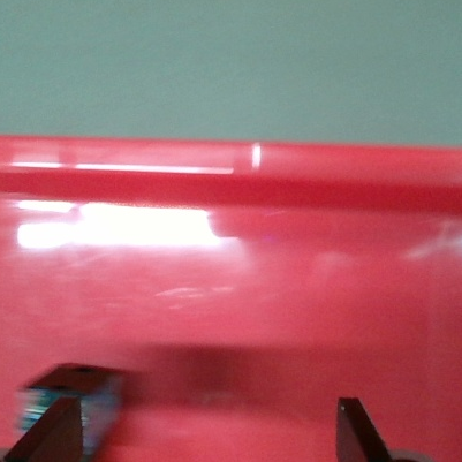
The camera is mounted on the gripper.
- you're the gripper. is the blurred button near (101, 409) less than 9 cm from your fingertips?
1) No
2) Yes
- 2) Yes
